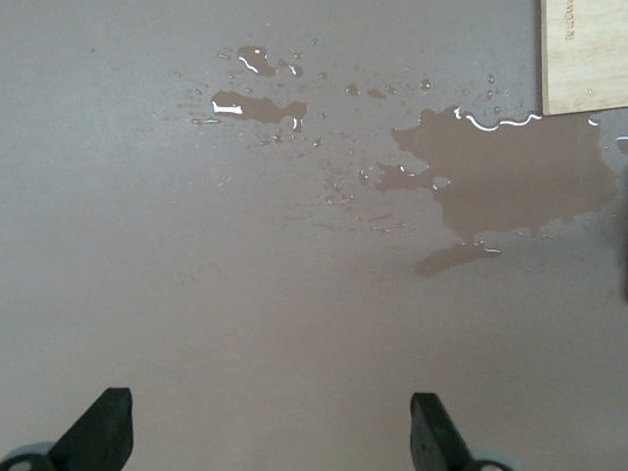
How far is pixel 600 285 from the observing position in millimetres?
643

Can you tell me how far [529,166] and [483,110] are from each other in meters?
0.09

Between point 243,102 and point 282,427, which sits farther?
point 282,427

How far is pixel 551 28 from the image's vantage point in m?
0.57

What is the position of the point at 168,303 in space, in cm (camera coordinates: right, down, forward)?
(-19.6, 9.1, 63.6)

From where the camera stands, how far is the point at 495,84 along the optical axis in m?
0.59

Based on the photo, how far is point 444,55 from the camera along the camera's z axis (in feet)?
1.91

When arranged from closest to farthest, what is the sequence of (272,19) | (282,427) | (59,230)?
(272,19), (59,230), (282,427)

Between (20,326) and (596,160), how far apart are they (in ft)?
2.60

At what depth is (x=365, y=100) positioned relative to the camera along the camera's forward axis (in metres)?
0.59

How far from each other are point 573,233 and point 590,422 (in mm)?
280

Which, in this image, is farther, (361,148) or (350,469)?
(350,469)

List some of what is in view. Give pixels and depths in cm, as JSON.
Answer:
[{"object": "table", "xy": [270, 418], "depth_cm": 67.1}]

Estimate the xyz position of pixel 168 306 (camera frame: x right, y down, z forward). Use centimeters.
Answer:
(-19.6, 9.6, 63.7)

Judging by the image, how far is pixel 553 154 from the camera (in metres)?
0.61

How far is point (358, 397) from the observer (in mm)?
667

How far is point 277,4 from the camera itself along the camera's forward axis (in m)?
0.57

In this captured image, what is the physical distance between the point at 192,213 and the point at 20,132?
23.8 cm
